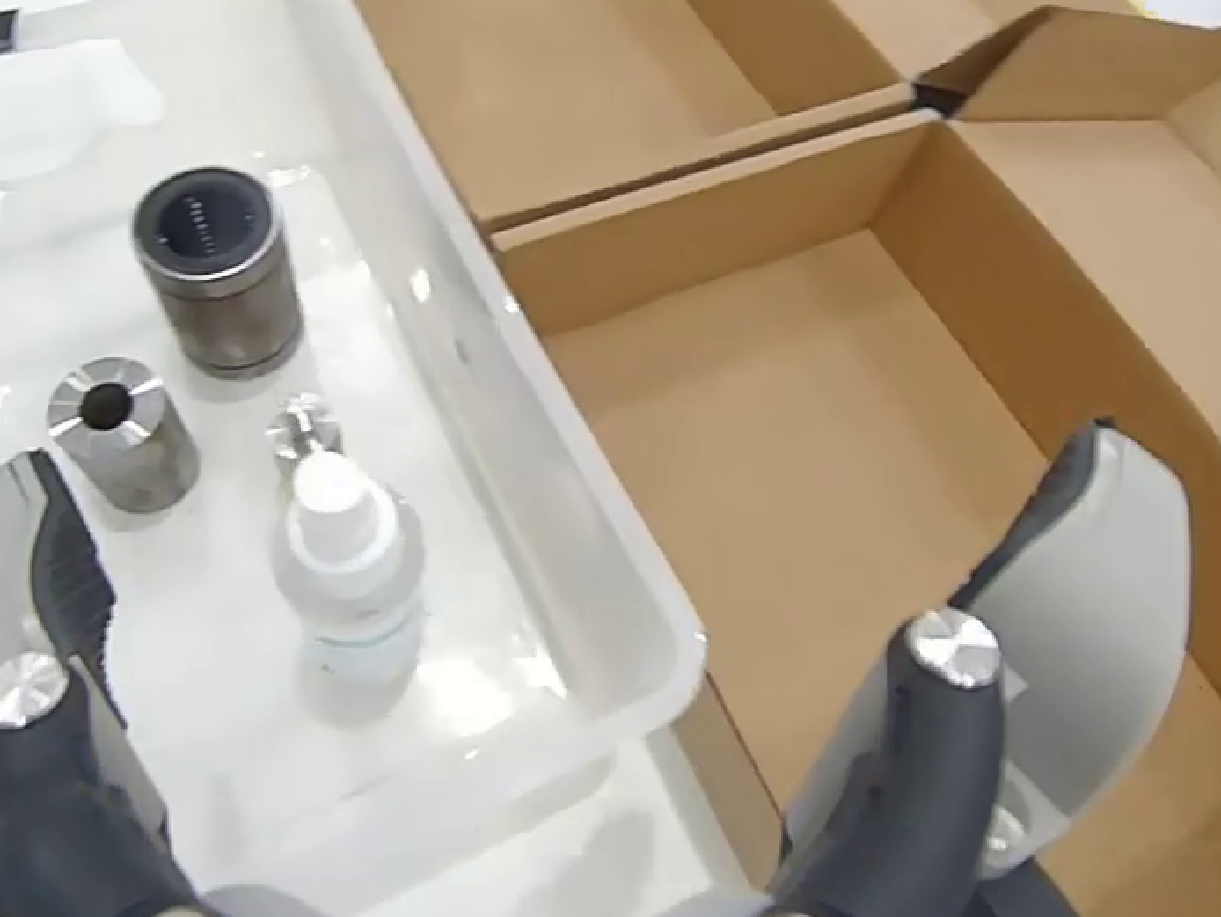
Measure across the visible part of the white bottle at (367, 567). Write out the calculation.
Actual size ≈ 3.7 cm
Edge pixels: (275, 567), (423, 567)
Size in pixels = 423 − 275 = 148 px
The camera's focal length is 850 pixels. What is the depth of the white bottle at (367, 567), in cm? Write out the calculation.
Depth = focal length × actual size ÷ size in pixels = 850 × 3.7 ÷ 148 = 21.2 cm
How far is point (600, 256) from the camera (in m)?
0.329
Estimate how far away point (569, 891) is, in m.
0.263
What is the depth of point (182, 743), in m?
0.277
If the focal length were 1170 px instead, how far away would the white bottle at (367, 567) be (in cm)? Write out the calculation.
Depth = focal length × actual size ÷ size in pixels = 1170 × 3.7 ÷ 148 = 29.2 cm
